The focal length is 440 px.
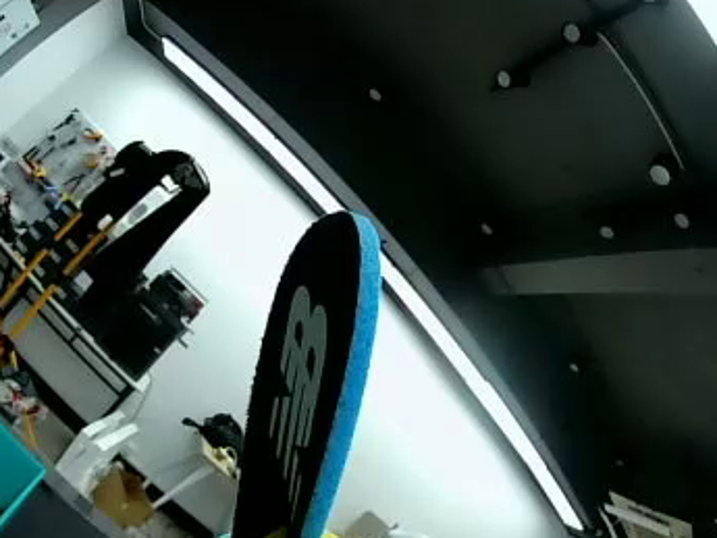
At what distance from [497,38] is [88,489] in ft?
11.169

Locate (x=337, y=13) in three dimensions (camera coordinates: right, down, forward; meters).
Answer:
(-0.088, -1.839, 2.750)

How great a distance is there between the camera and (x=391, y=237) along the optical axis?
10.365ft

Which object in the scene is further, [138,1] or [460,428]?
[460,428]

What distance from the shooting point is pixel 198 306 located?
2698mm

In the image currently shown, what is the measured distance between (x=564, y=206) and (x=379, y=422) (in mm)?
2153

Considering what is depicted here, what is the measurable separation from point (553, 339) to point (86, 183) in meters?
4.007

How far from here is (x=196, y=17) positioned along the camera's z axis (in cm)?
287.1

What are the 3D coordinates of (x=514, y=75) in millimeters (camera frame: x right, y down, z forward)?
(792, -1004, 1982)

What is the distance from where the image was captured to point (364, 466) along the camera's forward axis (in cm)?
325.4

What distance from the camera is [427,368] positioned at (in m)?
3.607

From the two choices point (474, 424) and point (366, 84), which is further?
point (474, 424)

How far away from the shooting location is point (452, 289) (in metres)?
3.301

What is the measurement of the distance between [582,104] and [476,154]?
99.1cm

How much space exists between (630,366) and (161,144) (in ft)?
13.104

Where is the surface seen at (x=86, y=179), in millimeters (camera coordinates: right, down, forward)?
(-1989, -775, 2818)

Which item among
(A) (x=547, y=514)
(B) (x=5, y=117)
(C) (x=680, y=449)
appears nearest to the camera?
(B) (x=5, y=117)

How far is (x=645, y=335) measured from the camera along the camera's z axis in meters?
2.626

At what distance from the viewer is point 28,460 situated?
0.520m

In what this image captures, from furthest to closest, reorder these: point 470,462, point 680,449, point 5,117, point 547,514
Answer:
point 547,514 > point 470,462 > point 680,449 > point 5,117

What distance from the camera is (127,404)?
2.685 meters

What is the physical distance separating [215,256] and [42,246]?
1246 millimetres

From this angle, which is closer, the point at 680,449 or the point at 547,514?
the point at 680,449
